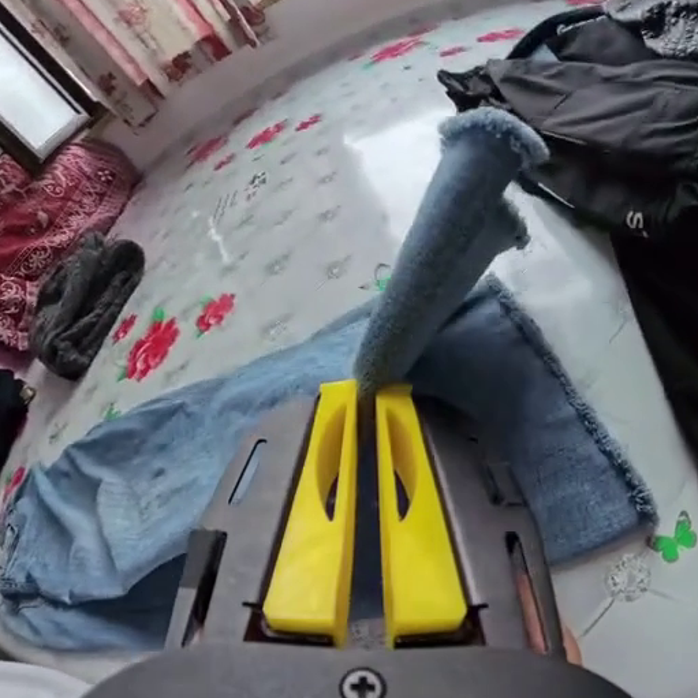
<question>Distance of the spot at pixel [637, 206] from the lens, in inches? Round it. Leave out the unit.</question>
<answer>12</answer>
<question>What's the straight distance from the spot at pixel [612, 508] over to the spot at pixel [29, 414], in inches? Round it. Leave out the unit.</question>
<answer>59</answer>
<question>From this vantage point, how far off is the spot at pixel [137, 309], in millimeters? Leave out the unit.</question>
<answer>945</answer>
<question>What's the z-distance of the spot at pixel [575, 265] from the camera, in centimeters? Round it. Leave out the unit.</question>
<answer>42</answer>
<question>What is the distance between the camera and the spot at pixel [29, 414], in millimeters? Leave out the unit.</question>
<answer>1008</answer>
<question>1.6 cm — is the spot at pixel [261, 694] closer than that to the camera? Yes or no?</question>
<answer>no</answer>
